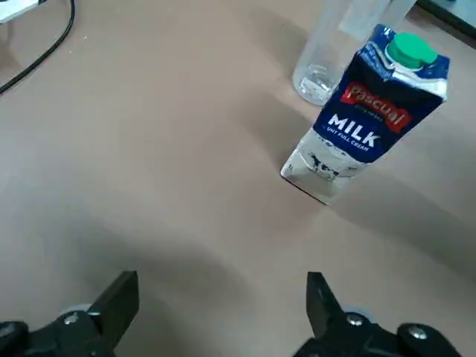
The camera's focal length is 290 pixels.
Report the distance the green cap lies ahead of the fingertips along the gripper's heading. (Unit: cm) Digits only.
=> 8.7
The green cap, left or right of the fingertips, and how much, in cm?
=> right: 13.9
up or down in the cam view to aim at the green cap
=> up
